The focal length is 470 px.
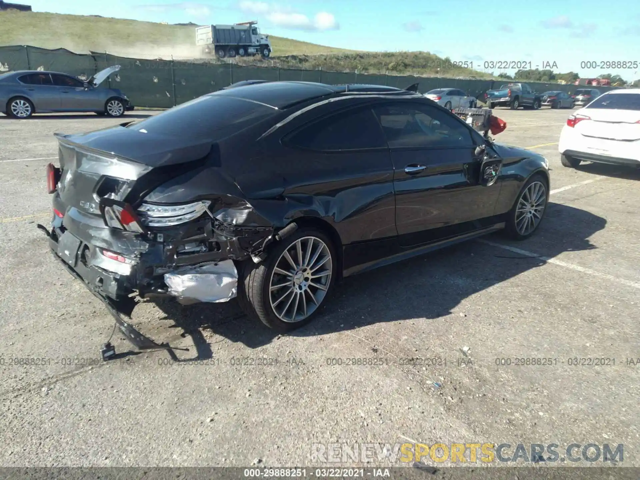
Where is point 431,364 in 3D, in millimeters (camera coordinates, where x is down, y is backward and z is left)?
(823, -3123, -739)

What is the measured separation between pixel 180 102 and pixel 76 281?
1977 cm

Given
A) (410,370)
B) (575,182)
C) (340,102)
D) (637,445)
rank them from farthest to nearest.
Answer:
(575,182) → (340,102) → (410,370) → (637,445)

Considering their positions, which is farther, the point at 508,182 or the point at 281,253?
the point at 508,182

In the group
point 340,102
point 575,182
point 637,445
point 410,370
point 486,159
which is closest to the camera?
point 637,445

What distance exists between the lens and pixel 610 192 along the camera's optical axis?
26.7 ft

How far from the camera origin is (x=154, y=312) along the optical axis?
3.61 m

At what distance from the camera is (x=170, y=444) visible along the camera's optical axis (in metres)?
2.40

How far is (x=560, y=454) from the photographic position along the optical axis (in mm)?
2441

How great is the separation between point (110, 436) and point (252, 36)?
171 feet

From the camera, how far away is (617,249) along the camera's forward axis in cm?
540

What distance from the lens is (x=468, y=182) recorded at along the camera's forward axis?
456 centimetres

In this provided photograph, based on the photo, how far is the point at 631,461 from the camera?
241 cm

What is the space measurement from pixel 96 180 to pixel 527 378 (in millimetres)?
3062

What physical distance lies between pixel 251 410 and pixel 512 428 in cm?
145

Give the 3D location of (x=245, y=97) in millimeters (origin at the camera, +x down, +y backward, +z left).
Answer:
(-1150, -3811, 601)

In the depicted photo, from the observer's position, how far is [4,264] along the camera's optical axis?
4254 mm

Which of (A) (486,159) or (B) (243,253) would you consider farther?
(A) (486,159)

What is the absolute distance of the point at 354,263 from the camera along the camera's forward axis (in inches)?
149

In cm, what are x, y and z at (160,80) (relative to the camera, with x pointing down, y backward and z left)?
(-726, -2152, 725)

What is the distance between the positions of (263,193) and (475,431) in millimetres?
1889

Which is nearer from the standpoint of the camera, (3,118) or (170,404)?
(170,404)

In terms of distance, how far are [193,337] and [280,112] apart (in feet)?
5.70
